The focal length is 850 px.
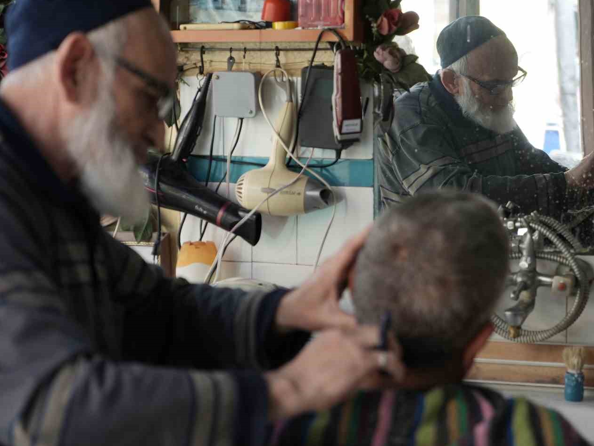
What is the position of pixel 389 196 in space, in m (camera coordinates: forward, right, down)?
(2.17, 0.23, -0.07)

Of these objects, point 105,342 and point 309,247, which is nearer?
point 105,342

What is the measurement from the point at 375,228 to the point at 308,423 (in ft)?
0.88

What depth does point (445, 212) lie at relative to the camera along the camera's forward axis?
1037mm

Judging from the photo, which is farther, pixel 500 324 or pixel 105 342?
pixel 500 324

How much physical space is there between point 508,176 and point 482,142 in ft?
0.34

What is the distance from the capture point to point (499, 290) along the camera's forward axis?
1.07 meters

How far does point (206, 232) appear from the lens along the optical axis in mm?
2357

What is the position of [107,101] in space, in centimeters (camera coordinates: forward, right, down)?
(118, -26, -17)

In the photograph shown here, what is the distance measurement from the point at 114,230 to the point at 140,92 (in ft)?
4.13

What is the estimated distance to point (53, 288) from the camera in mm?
1027

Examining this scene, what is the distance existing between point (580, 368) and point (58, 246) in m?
1.30

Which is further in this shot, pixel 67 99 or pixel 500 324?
pixel 500 324

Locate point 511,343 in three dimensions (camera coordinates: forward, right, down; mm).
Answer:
(2086, 527, 295)

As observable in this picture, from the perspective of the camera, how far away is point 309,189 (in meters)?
2.19

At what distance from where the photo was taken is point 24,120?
3.86 ft

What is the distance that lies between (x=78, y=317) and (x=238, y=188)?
3.59 ft

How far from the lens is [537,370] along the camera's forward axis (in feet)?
6.81

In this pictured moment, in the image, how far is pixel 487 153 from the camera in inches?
81.4

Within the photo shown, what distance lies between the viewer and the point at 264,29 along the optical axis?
6.99ft

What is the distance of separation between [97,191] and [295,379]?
1.43ft
